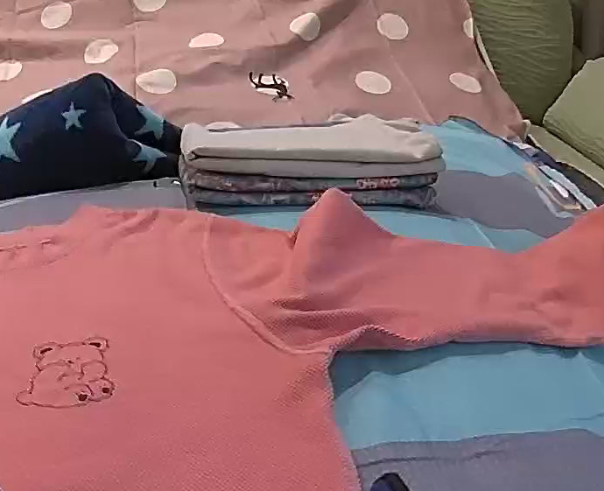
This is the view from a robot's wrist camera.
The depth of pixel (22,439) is 20.9 cm.
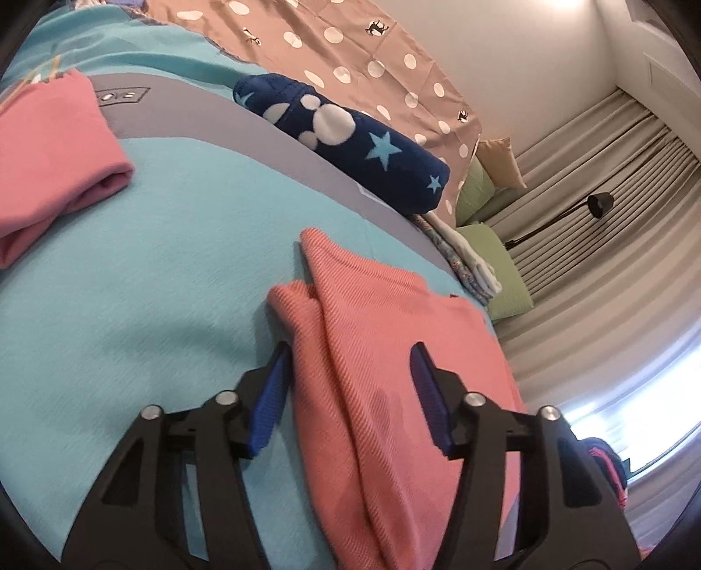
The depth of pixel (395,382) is 14.2 cm.
